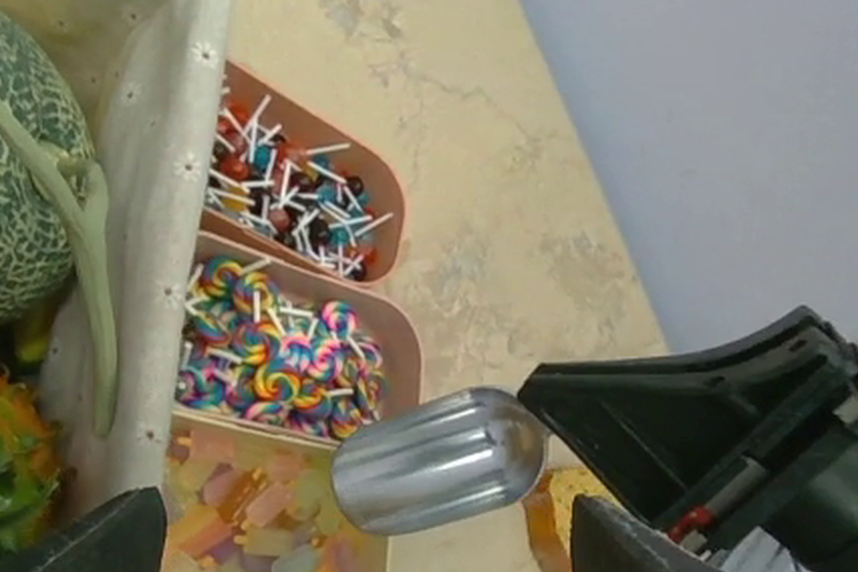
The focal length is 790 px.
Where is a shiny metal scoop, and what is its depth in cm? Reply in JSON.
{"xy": [460, 458], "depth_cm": 31.9}
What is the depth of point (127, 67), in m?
0.31
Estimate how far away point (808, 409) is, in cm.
27.7
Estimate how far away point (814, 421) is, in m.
0.28
